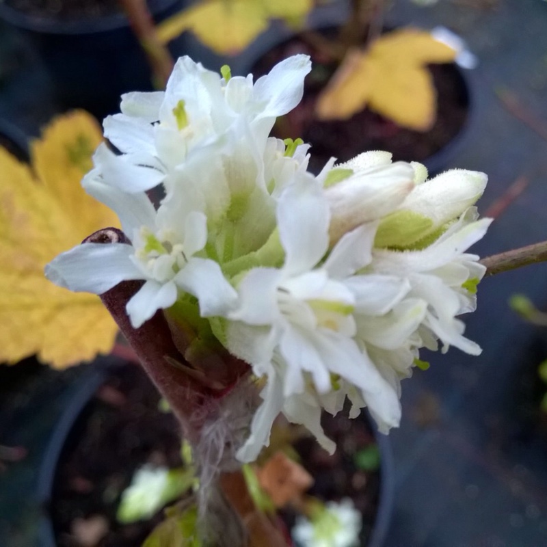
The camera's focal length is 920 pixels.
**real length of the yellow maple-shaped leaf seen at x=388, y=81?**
2.9 inches

